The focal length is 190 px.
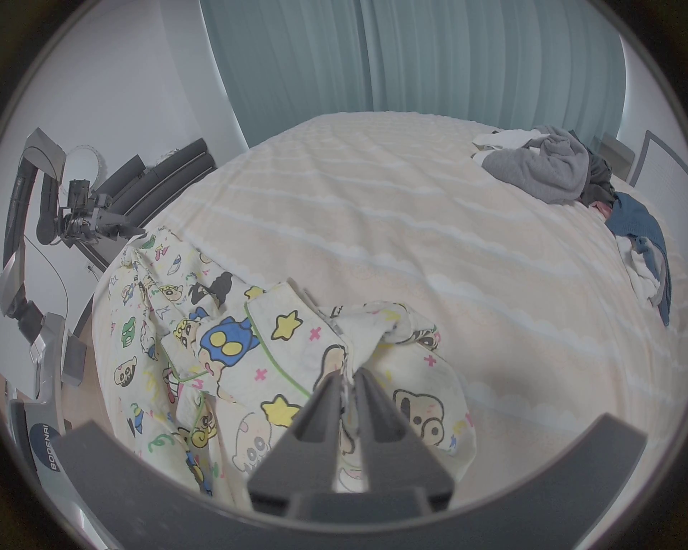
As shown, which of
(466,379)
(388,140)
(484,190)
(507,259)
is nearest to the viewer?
(466,379)

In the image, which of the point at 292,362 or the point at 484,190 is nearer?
the point at 292,362

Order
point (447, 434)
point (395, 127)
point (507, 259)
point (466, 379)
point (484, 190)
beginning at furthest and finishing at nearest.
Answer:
point (395, 127), point (484, 190), point (507, 259), point (466, 379), point (447, 434)

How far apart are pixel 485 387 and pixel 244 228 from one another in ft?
1.088

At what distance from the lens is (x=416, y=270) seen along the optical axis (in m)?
0.166

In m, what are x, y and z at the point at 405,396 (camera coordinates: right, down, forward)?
(0.034, 0.066, 0.087)

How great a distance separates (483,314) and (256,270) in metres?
0.230

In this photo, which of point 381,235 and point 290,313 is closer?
point 290,313

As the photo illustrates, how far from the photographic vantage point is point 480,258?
0.532 ft

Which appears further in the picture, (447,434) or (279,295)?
(279,295)

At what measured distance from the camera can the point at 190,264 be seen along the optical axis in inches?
7.97

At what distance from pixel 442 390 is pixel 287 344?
0.315 ft

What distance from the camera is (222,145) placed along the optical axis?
5.067ft

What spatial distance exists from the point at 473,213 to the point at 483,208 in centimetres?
2.5

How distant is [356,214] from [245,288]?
0.520 feet

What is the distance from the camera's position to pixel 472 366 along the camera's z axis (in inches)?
4.30

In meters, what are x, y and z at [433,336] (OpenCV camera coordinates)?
(0.061, 0.042, 0.116)

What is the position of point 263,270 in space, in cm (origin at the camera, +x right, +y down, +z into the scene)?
(-9.0, -0.6, 19.9)

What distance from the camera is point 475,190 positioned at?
232mm

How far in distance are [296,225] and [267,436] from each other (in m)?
0.227

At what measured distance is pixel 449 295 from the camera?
0.479 feet

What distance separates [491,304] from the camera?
133 mm

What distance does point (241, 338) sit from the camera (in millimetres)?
113
